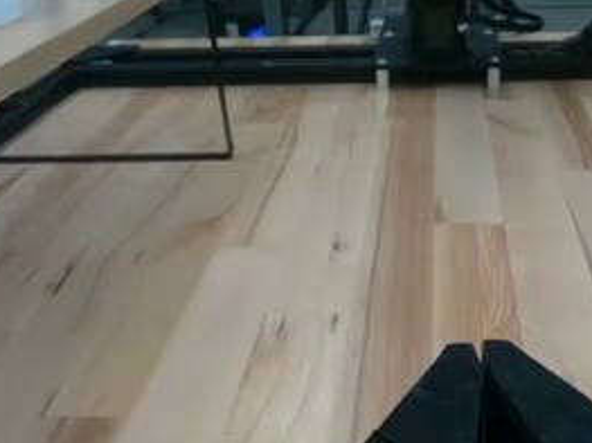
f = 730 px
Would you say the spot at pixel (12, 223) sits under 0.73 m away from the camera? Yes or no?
Yes
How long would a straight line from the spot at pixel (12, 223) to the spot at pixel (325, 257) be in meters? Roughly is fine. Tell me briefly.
approx 0.22 m
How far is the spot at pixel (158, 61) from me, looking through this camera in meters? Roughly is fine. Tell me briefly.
About 0.79 m from the camera.
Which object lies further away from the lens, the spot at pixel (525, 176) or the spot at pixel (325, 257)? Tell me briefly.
Looks like the spot at pixel (525, 176).
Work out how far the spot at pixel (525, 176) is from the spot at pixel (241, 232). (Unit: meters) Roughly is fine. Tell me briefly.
0.20 m or so.
